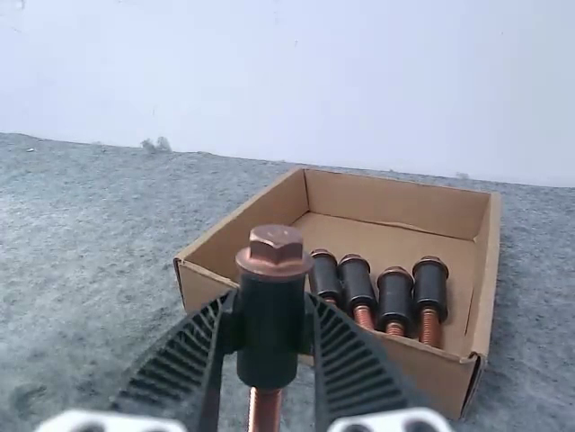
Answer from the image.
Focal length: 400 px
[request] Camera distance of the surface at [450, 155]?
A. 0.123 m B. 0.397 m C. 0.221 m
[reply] B
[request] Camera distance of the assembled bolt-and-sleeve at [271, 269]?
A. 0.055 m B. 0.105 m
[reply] B
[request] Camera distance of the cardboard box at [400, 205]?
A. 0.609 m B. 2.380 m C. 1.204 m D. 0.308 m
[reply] D
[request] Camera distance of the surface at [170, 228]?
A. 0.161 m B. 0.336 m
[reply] B
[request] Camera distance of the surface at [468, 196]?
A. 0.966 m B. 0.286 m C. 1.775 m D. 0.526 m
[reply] B
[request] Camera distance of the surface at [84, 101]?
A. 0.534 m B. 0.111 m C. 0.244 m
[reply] A
